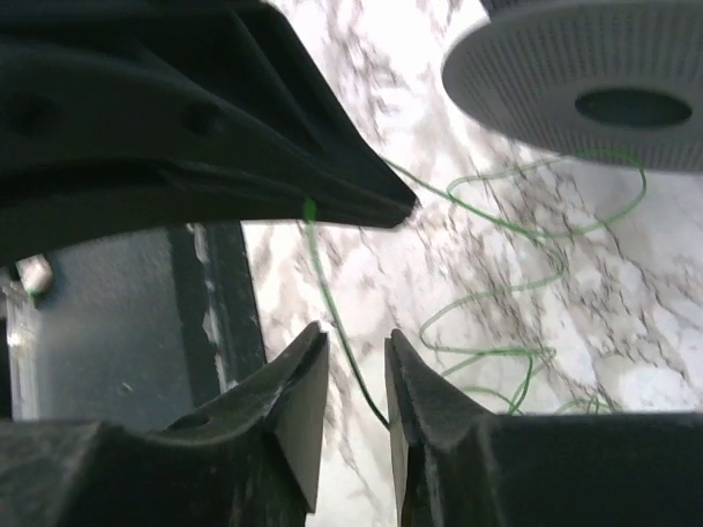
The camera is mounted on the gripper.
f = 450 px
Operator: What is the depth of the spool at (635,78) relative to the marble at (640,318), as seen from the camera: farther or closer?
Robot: closer
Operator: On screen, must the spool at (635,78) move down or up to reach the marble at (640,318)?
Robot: down
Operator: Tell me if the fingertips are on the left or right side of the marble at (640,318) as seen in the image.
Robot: left
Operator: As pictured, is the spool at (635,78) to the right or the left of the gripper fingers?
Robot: right
